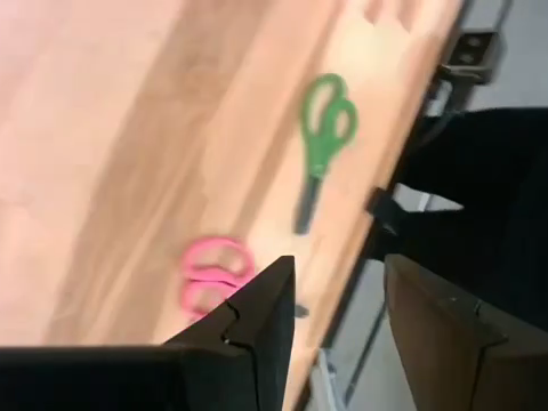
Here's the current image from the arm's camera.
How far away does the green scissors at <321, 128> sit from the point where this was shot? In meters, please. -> 0.284
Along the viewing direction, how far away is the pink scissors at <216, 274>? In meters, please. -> 0.258
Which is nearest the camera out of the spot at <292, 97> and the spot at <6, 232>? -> spot at <6, 232>
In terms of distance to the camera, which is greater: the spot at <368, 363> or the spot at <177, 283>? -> spot at <368, 363>
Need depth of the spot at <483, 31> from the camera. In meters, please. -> 0.334
